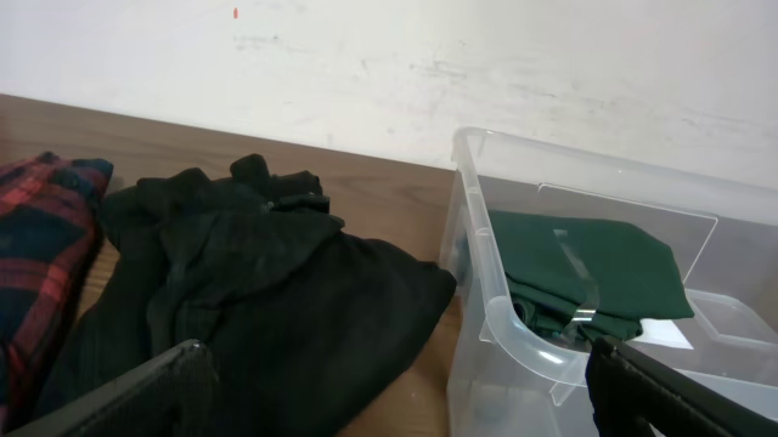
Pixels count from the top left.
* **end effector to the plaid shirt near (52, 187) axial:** 228 millimeters
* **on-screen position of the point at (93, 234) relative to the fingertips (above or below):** Above
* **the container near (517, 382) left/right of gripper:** Right
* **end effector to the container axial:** 59 millimeters
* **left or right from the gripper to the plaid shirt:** Left
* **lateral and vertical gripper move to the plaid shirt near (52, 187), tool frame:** Left by 278 millimeters, then down by 45 millimeters
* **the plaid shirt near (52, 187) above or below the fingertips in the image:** Above
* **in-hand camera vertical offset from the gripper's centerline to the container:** Down by 75 millimeters
